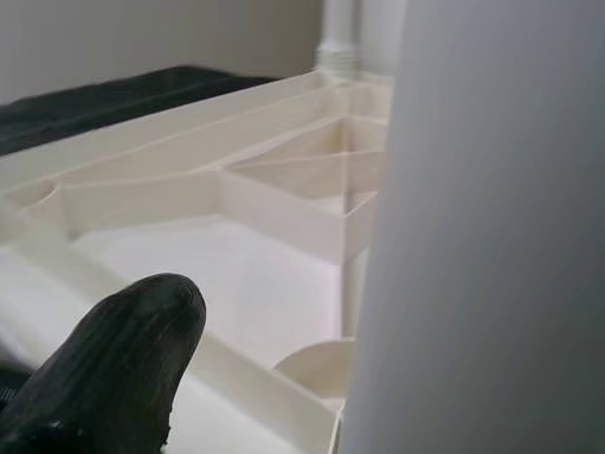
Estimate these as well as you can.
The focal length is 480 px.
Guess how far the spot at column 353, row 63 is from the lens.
56.6 centimeters
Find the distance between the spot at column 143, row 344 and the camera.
7.1 centimeters
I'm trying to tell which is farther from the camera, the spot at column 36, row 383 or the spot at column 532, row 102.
the spot at column 36, row 383
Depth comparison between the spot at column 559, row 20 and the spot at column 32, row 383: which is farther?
the spot at column 32, row 383
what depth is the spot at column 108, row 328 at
7.0 centimeters
